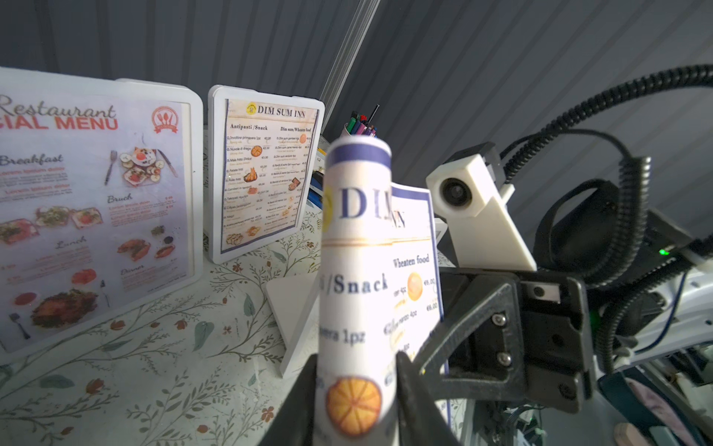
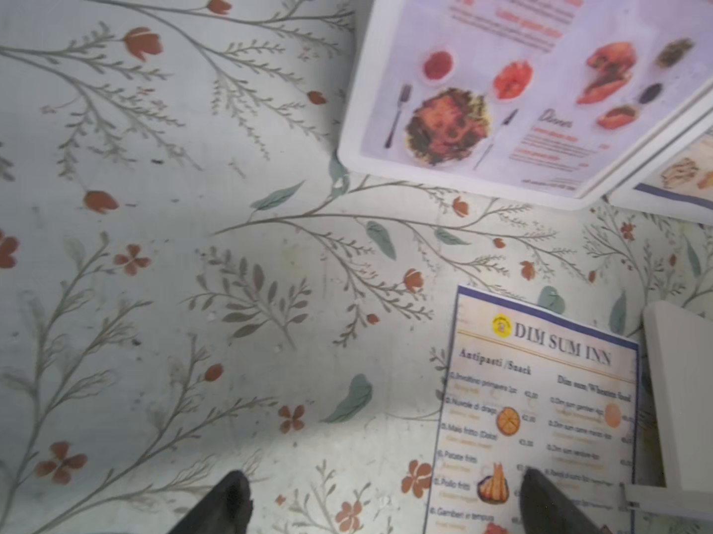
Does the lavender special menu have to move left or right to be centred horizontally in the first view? right
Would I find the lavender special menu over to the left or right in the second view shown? right
